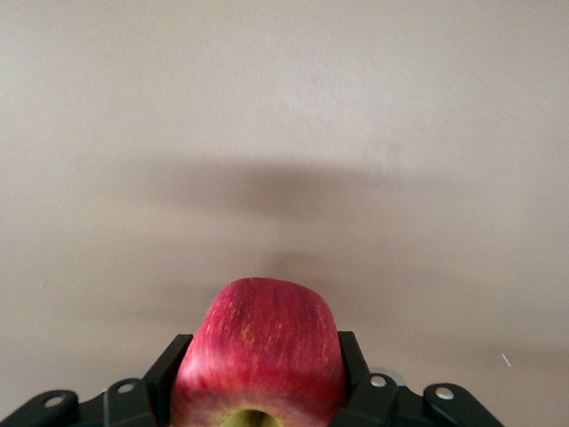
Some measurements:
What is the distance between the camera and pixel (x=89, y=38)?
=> About 8.2 inches.
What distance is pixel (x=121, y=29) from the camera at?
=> I'd say 8.1 inches.
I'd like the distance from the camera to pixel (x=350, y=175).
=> 8.6 inches.
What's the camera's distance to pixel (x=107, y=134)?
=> It's about 8.6 inches away.
